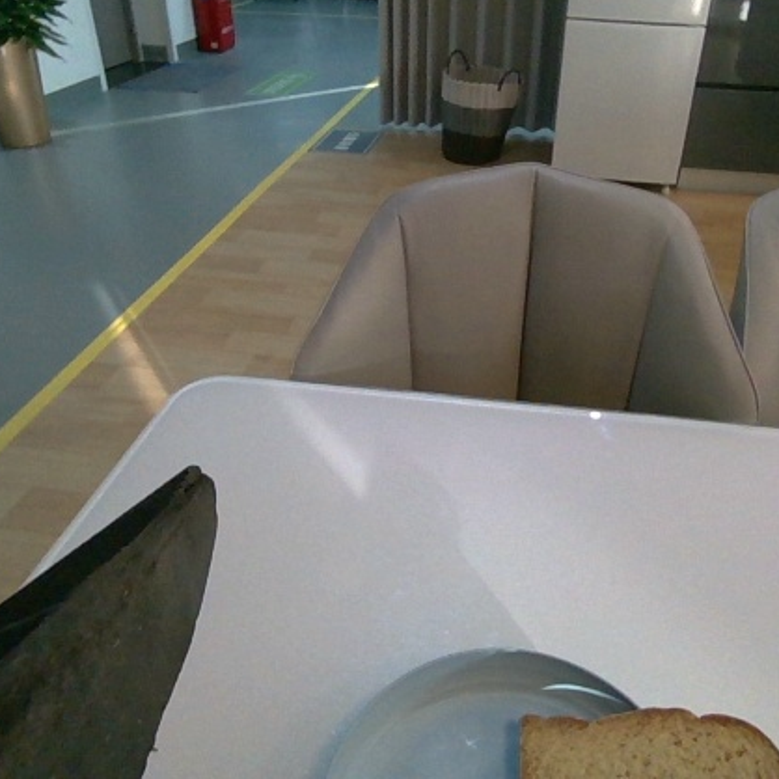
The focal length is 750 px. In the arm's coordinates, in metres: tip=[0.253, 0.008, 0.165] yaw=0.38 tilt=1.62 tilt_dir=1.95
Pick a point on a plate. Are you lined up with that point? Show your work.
Plate: pixel (414, 724)
Where the gripper would land if lowered straight down: below the image
Gap right in the image ≈ -0.021 m
Gap up in the image ≈ 0.197 m
Image right, in the arm's axes = (cos(yaw), sin(yaw)) = (cos(0.38), sin(0.38)) = (0.929, 0.371)
Image up, in the arm's axes = (-sin(yaw), cos(yaw)) = (-0.371, 0.929)
Move = gap right · image right + gap up · image up = -0.021 · (0.929, 0.371) + 0.197 · (-0.371, 0.929) = (-0.093, 0.175) m
New position = tip + move = (0.253, 0.008) + (-0.093, 0.175) = (0.160, 0.183) m
Length of the move = √((-0.093)² + 0.175²) = 0.198 m
Lined up (within 0.02 m)? 0.198 ≥ 0.02, so no
